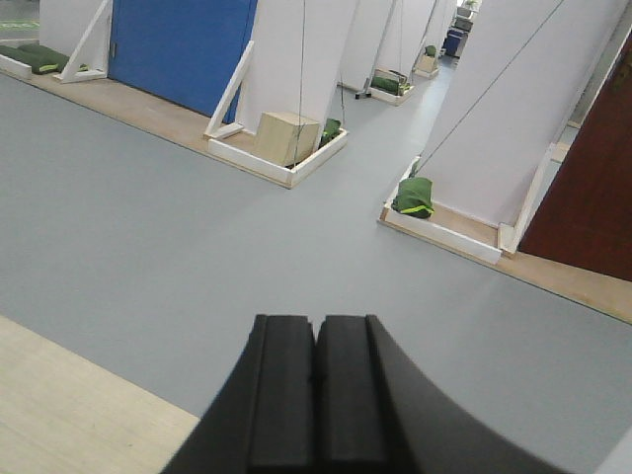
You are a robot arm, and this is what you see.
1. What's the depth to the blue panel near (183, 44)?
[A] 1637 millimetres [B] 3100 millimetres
B
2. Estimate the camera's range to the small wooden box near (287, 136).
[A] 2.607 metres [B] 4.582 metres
A
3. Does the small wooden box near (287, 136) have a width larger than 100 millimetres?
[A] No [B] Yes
B
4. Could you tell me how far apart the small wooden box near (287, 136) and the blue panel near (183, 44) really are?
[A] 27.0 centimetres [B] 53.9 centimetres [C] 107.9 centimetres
C
